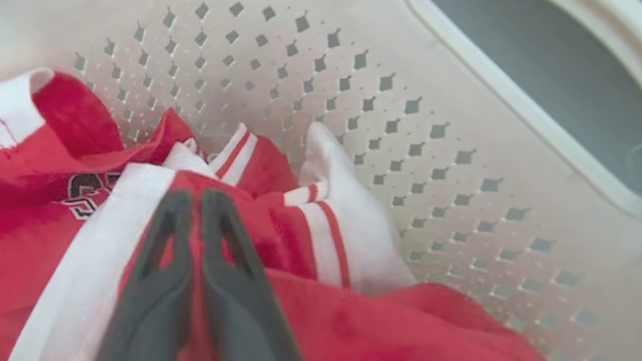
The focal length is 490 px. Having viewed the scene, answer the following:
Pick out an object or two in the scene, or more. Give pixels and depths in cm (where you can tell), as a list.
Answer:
- basket (267, 31): 16.9 cm
- handle (576, 41)

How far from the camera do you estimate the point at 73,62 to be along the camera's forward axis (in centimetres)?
15.6

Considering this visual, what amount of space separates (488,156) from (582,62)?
0.288m

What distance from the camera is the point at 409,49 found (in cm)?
14.7

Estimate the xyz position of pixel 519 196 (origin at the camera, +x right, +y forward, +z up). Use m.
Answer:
(0.053, 0.151, -0.004)

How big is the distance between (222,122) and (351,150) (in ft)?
0.204

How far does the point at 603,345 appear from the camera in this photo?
5.93 inches

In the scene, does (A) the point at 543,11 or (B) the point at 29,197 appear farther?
(A) the point at 543,11

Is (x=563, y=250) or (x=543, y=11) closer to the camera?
(x=563, y=250)

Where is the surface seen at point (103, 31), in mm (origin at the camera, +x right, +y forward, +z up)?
(-74, 155, 51)

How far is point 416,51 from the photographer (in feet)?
0.480

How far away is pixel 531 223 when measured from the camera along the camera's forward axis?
153mm

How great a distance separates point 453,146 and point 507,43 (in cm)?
25.1

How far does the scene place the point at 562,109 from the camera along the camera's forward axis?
1.212ft

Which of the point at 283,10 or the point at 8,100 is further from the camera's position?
the point at 283,10

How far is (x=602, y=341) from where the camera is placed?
0.151 m

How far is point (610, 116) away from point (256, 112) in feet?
0.944

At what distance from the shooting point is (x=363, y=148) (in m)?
0.177
